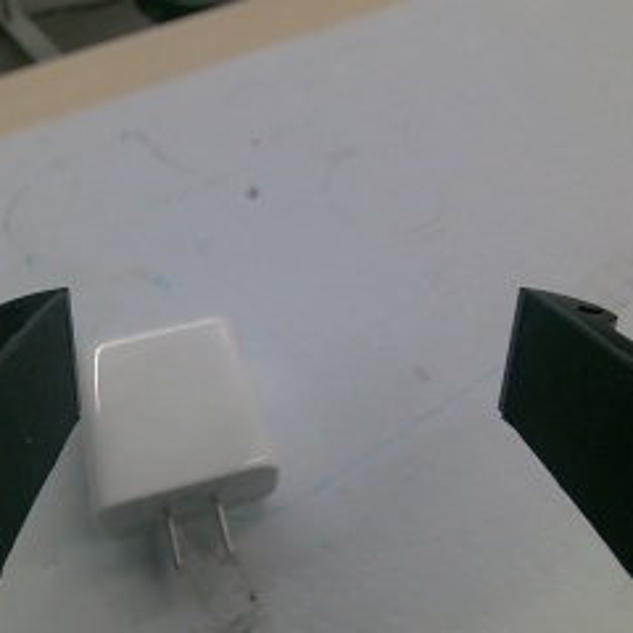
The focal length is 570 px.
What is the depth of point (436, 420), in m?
0.172
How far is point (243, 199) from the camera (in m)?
0.231
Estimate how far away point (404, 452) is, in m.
0.166
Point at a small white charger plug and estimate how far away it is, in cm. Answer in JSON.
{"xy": [175, 423], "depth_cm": 14.8}
